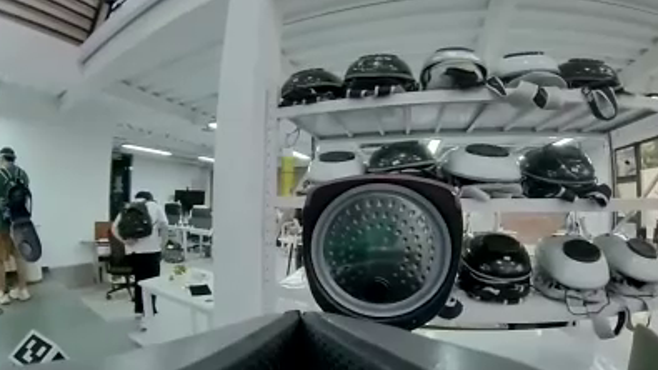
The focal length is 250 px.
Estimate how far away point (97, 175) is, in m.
3.60
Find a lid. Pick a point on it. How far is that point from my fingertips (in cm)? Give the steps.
Where the fingertips would meet: pixel (285, 309), depth: about 10.7 cm
Lid: pixel (382, 249), depth: about 41.5 cm
Forward = object depth - fingertip depth = 41.5 - 10.7 = 30.8 cm
Right of the fingertips: about 14.7 cm
Down from the fingertips: about 4.7 cm
Straight-line distance = sqrt(forward^2 + right^2 + down^2) = sqrt(30.8^2 + 14.7^2 + 4.7^2) = 34.5 cm
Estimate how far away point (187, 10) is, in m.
1.39
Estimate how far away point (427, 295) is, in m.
0.39
